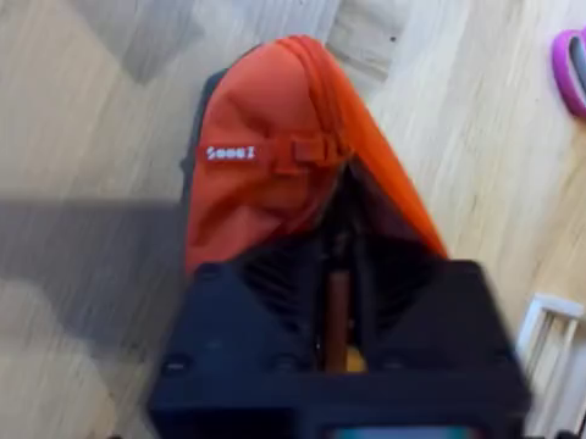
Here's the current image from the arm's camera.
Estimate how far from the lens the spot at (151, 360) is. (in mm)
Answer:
Estimated at 233 millimeters.
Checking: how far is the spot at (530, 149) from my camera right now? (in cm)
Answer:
Maybe 33.4 centimeters.
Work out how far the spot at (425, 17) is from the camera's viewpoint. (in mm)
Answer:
282 millimeters from the camera.
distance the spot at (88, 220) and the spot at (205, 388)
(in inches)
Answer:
Roughly 5.7 inches.
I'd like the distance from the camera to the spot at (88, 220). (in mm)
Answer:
Around 219 millimeters.
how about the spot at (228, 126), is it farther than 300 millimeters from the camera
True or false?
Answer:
False.
